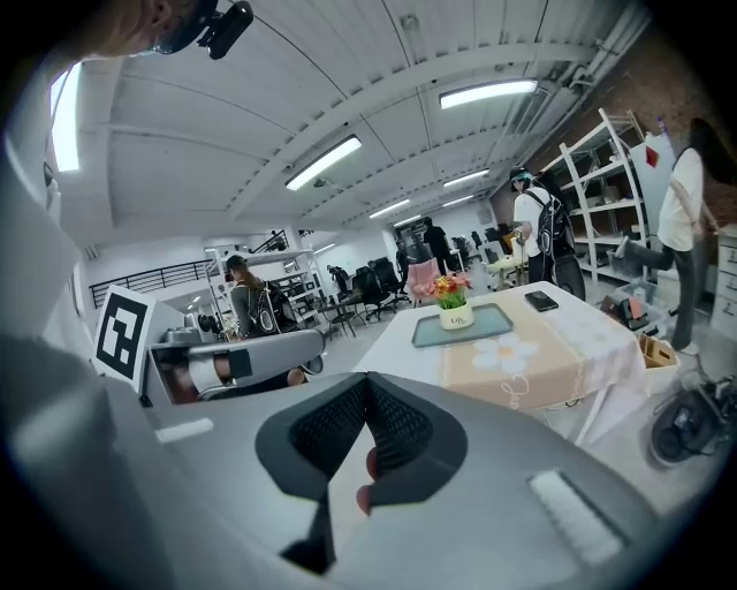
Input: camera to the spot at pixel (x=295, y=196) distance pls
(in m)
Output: 3.10 metres.
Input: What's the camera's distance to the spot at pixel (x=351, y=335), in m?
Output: 3.21 metres.
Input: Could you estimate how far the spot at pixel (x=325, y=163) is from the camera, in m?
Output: 1.88 metres.
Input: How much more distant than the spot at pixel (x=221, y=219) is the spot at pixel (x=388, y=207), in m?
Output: 2.04 metres.
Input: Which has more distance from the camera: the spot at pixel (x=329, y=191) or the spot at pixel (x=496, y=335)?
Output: The spot at pixel (x=329, y=191).
